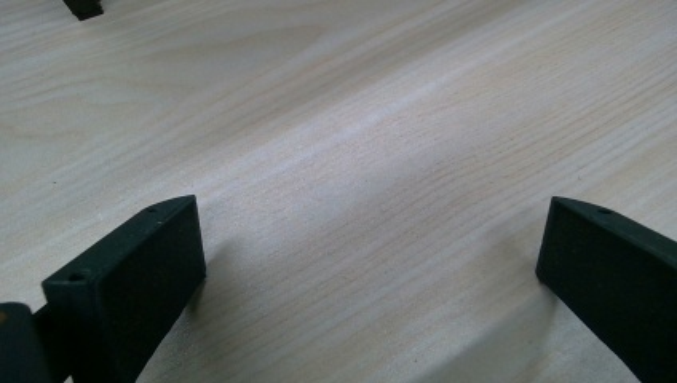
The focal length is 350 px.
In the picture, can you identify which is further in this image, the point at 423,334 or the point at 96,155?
the point at 96,155

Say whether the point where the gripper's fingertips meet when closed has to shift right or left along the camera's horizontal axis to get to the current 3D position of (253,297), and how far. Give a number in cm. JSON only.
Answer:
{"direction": "left", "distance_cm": 4.1}

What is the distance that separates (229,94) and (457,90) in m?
0.114

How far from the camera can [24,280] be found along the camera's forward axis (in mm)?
132

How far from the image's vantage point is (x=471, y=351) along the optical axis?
0.398 feet

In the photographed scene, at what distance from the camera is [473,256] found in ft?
0.447

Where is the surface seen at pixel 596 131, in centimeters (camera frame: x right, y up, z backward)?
(12.2, 2.9, -16.3)

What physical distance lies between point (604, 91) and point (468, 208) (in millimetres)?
103

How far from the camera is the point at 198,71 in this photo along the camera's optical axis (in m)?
0.179

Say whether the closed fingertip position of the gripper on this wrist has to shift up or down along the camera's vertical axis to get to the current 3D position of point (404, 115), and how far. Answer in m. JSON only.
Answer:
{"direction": "up", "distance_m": 0.044}

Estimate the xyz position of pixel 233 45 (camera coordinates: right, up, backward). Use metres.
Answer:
(-0.057, 0.079, -0.187)

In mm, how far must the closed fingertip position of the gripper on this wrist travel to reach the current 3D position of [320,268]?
35

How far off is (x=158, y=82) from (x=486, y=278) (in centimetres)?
17.8

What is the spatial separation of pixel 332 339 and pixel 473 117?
0.119m

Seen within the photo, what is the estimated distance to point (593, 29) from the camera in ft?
0.639

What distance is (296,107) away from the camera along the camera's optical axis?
169 millimetres

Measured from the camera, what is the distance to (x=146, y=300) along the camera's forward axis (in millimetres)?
73

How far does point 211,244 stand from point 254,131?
5.6 centimetres

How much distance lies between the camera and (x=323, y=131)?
0.533 ft

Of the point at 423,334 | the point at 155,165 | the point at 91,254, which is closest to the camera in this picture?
the point at 91,254

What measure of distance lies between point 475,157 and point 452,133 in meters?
0.016

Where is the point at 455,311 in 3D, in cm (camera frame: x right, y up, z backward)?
(4.3, -4.4, -12.7)

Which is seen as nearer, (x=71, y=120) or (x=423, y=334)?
(x=423, y=334)

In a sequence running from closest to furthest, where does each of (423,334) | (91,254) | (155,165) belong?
(91,254), (423,334), (155,165)

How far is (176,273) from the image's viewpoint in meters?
0.086

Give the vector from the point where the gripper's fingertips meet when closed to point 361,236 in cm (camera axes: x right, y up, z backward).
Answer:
(0.0, -1.1, -2.6)
